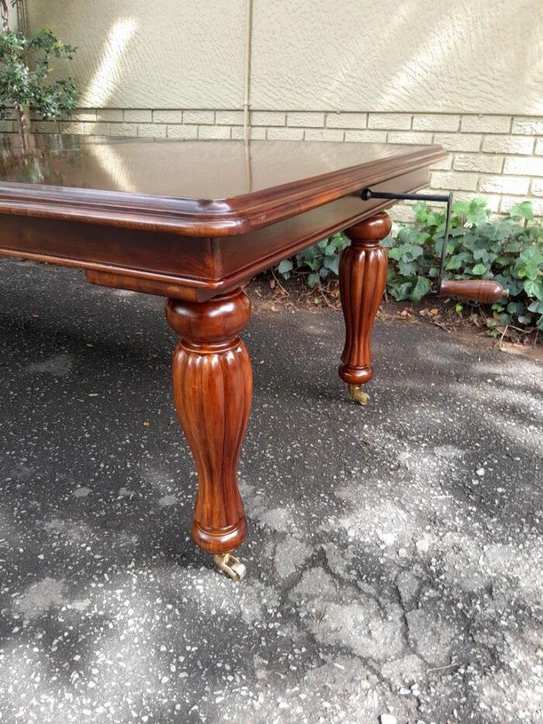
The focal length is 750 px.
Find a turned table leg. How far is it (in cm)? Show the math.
Position in the image: (215, 414)
Opposite edges: (208, 303), (231, 577)
Apparent span = √((231 - 208)² + (577 - 303)²) = 275 px
Physical span ≈ 59.0 cm
Distance = focal length · physical span / apparent span = 750 · 59.0 / 275 = 160.9 cm
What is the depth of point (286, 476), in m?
2.251
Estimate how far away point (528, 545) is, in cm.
199.4
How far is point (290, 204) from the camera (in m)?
1.471
